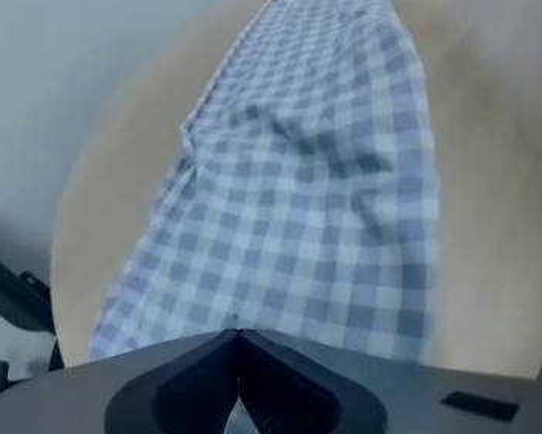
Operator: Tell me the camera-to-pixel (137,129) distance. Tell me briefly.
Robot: Depth: 28.2 centimetres.
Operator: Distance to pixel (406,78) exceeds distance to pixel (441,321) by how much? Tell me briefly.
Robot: Looks like 6.2 centimetres.
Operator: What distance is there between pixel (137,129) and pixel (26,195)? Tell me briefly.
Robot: That's roughly 57.2 centimetres.
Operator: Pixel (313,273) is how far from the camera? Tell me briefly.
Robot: Around 12.7 centimetres.
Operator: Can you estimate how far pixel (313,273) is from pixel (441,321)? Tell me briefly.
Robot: I'd say 7.0 centimetres.
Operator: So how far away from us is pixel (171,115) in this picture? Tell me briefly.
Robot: Looks like 25.9 centimetres.
